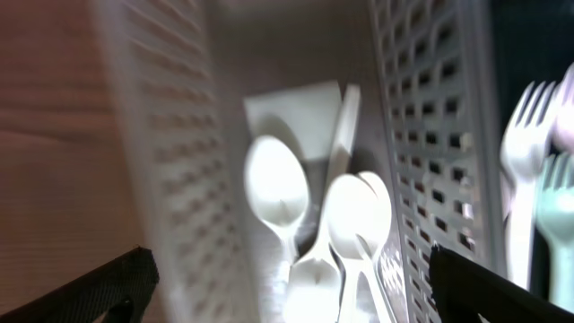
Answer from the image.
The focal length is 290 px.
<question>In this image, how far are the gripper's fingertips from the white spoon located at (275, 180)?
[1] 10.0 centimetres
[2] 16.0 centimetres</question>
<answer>1</answer>
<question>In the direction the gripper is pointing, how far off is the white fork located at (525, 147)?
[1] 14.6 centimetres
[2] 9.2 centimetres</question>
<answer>2</answer>
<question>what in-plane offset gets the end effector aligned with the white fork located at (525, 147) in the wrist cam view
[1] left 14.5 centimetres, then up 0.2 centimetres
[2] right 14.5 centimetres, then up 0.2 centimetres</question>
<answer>2</answer>
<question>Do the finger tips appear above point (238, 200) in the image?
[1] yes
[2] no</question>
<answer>2</answer>
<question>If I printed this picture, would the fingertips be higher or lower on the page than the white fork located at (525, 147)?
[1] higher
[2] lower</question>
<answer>2</answer>
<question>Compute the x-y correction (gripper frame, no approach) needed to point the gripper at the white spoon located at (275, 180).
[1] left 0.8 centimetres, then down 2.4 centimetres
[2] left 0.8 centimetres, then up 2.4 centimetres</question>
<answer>1</answer>
